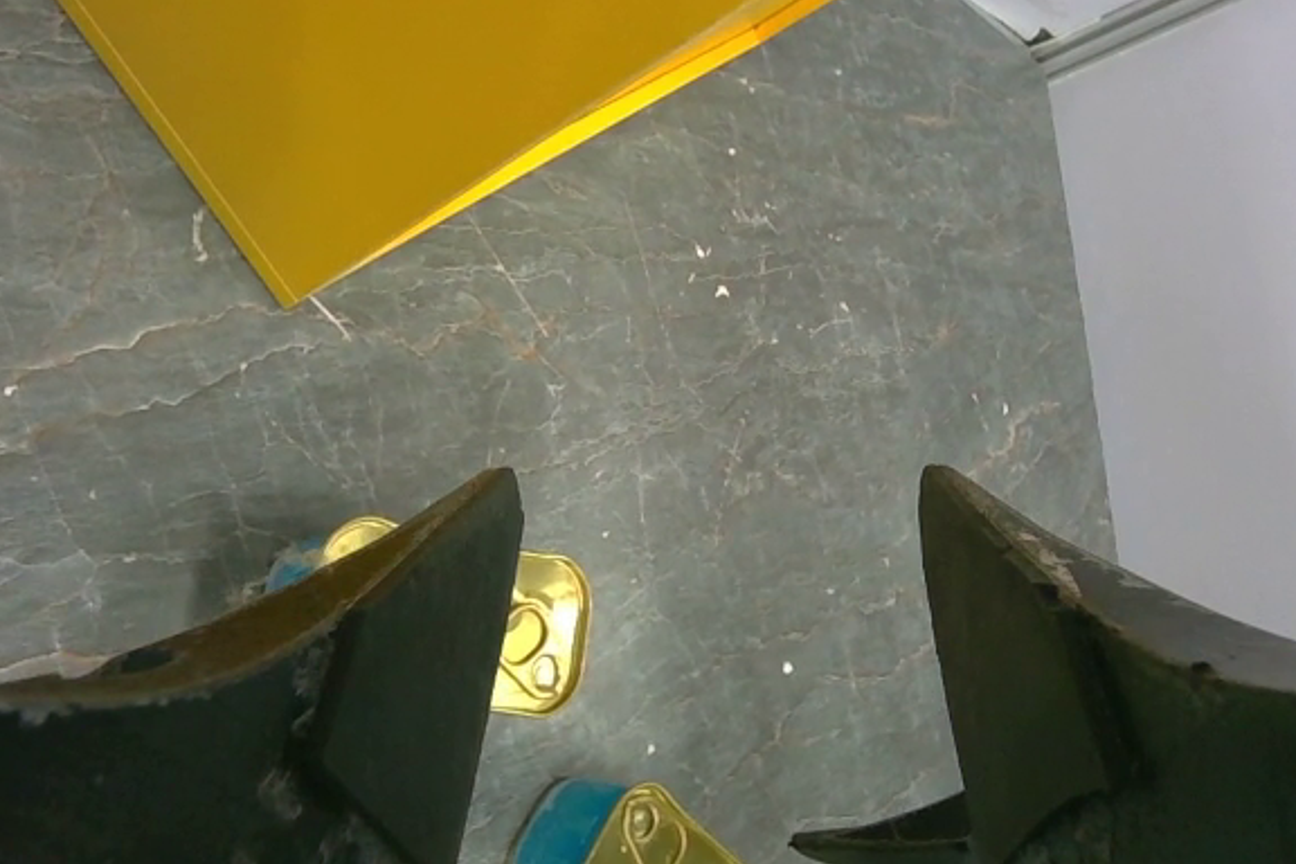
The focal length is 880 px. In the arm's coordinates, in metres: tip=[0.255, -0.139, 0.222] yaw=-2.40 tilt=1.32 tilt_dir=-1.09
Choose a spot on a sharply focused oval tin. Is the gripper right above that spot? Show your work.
Sharply focused oval tin: at (597, 847)
Where the gripper would land: (269, 573)
Error right in the image ≈ 0.107 m
Error up in the image ≈ -0.089 m
Image right, in the arm's axes = (cos(yaw), sin(yaw)) = (cos(-2.40), sin(-2.40)) = (-0.737, -0.675)
Image up, in the arm's axes = (-sin(yaw), cos(yaw)) = (0.675, -0.737)
Move = error right × image right + error up × image up = 0.107 × (-0.737, -0.675) + (-0.089) × (0.675, -0.737) = (-0.139, -0.007) m
New position = tip + move = (0.255, -0.139) + (-0.139, -0.007) = (0.116, -0.146) m
Length of the move = √((-0.139)² + (-0.007)²) = 0.139 m
Lined up (within 0.02 m)? 0.139 ≥ 0.02, so no
